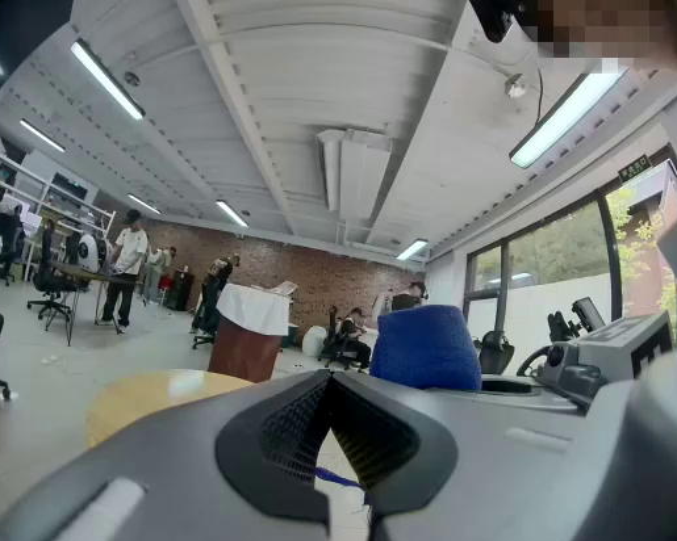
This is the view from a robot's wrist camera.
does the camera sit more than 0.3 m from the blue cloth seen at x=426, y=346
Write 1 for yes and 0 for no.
0
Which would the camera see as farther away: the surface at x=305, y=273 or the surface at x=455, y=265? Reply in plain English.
The surface at x=305, y=273, it's more distant.
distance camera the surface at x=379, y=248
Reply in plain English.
Maybe 4.39 m.
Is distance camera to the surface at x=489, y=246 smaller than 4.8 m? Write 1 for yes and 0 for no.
1
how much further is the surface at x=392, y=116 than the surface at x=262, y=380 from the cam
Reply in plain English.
It's 0.51 m farther away.
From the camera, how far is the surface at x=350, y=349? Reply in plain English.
3.49 m, roughly.
